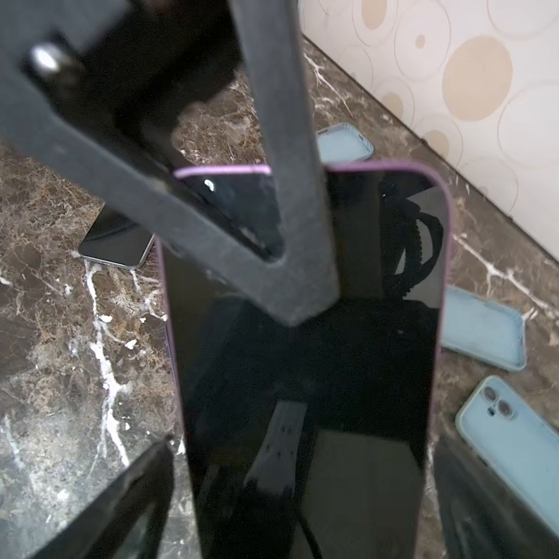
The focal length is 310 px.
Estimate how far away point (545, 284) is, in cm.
42.2
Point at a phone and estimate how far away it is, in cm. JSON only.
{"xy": [103, 243], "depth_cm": 35.5}
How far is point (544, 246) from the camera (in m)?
0.485
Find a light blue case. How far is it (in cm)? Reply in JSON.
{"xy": [519, 445], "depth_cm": 31.6}
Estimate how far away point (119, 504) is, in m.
0.061
